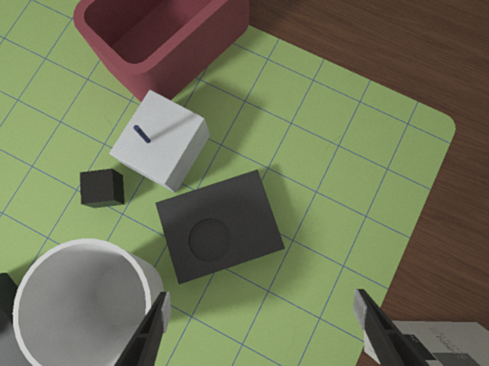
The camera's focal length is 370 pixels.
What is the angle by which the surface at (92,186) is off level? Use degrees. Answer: 0
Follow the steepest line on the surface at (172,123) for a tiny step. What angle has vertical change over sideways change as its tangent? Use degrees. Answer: 0
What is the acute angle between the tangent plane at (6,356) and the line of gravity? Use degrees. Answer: 90
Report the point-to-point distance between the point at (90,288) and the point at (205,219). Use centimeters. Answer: 11
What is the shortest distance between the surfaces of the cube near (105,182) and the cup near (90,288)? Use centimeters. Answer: 4
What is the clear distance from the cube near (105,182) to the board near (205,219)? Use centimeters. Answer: 3
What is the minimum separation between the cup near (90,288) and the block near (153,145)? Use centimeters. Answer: 6
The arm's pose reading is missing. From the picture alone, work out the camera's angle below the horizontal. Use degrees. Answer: 79
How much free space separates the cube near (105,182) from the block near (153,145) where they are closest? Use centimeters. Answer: 1
